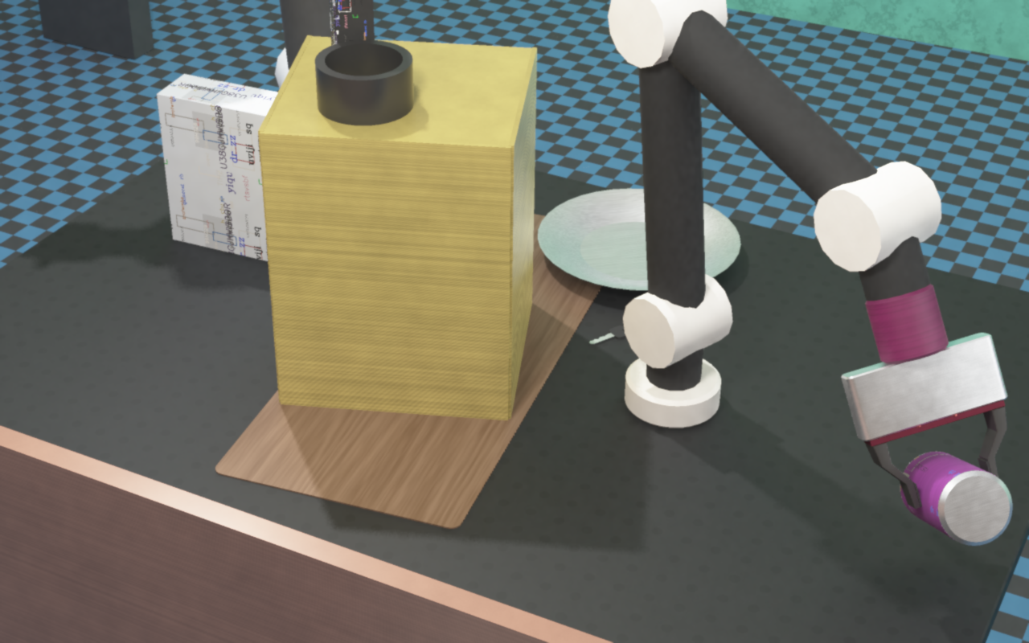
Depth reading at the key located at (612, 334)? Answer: 6.4 feet
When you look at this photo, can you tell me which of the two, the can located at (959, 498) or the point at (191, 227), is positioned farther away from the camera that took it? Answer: the point at (191, 227)
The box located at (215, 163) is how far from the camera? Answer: 6.6 feet
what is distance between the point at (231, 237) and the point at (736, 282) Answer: 2.0 feet
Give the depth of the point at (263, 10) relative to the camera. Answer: 15.9 feet
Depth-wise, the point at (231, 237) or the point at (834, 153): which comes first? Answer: the point at (834, 153)
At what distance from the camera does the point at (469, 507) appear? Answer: 5.5 feet
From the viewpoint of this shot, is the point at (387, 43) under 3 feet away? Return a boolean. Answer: false
